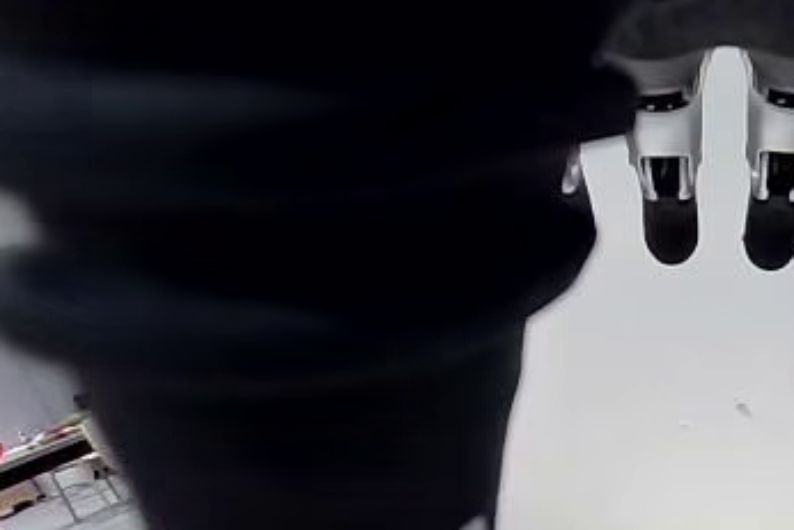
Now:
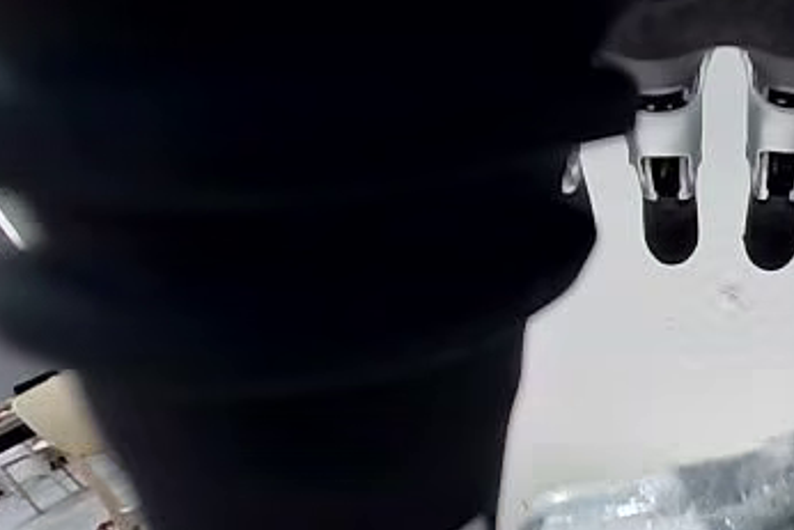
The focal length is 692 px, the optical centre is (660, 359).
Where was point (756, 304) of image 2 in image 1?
[753, 430]
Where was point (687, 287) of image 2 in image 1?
[693, 409]
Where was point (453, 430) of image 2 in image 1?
on the gripper
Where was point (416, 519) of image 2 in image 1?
on the gripper
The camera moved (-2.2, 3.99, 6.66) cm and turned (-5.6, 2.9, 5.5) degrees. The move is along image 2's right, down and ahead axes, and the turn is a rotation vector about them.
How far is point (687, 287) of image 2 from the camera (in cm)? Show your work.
Match in image 1: (693, 409)
Lens distortion: small
Corrected for the turn = (693, 409) rotated by (5.6, -2.9, -5.5) degrees = (659, 340)
Disparity in y = 340 - 287 = 53 px
Pixels from centre = 340 - 359 = -19 px
Depth = (focal length * move down - pixels from centre * move ahead) / disparity = (692 * 3.99 - (-19) * 6.66) / 53 = (2761.08 - (-126.54)) / 53 = 2887.62 / 53 = 54.5 cm
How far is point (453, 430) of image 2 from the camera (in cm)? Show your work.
Match in image 1: it moves with the camera, so can't triangulate
Depth by eye: about 6.3 cm
